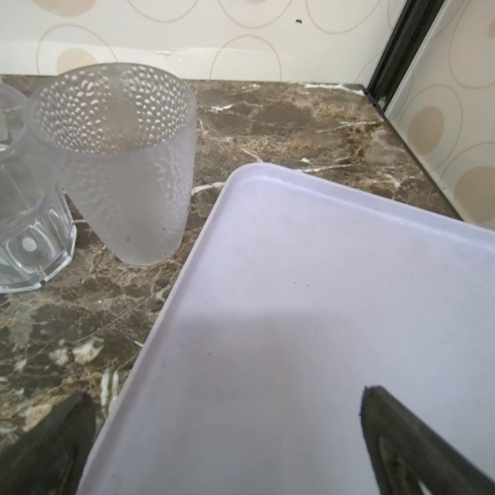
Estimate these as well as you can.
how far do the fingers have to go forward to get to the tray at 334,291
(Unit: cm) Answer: Roughly 10.0 centimeters.
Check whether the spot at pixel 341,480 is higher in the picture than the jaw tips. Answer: No.
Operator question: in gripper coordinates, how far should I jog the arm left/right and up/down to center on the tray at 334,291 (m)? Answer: Right 0.078 meters, then down 0.029 meters.
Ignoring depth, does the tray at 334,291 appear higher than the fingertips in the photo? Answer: Yes.
